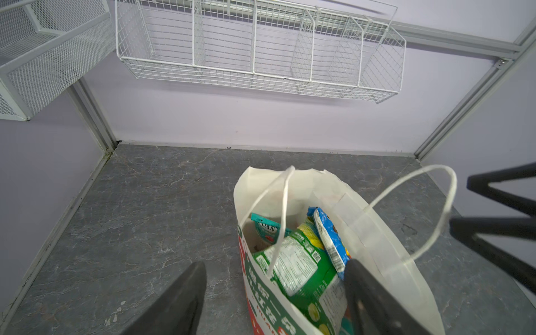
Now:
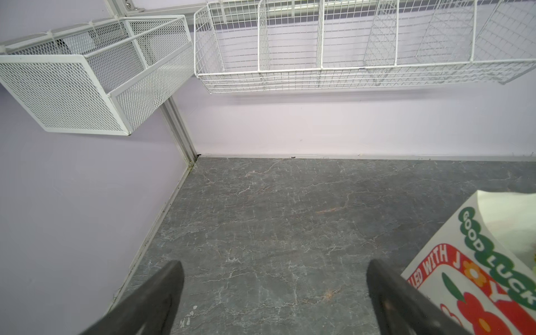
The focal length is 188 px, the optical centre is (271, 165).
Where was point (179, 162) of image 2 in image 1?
[92, 149]
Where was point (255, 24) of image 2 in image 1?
[189, 11]
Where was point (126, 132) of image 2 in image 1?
[22, 117]
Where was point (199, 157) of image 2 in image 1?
[120, 143]
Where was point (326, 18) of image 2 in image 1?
[258, 23]
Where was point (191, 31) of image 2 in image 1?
out of view
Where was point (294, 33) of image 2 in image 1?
[230, 30]
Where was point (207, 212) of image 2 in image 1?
[134, 205]
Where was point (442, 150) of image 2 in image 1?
[346, 146]
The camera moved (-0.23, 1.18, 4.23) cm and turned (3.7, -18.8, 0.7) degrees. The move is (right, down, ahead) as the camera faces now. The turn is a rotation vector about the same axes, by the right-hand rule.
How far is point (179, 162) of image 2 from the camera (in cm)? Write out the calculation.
Match in image 1: (92, 149)
Lens distortion: small
With the camera's turn undone = (92, 149) rotated by (-3.7, 18.8, -0.7) degrees = (184, 165)
Shift in x = 184 − 179 = 5 px, too small to triangulate
Estimated depth ≈ 65.2 cm
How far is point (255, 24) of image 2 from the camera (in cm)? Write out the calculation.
Match in image 1: (189, 11)
Lens distortion: small, but non-square pixels can throw off triangulation
Estimated depth ≈ 42.4 cm
